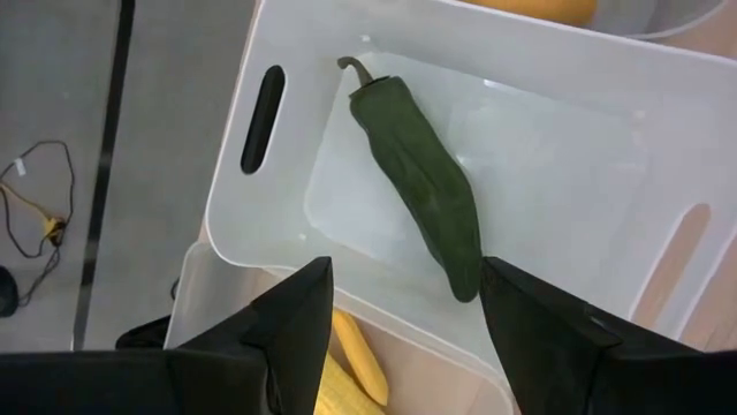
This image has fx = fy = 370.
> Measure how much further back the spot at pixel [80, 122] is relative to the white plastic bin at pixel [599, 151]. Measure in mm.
1377mm
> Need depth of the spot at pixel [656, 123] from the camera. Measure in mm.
171mm
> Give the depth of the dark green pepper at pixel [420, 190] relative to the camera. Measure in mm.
193mm
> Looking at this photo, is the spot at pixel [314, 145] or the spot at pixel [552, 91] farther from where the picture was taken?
The spot at pixel [314, 145]
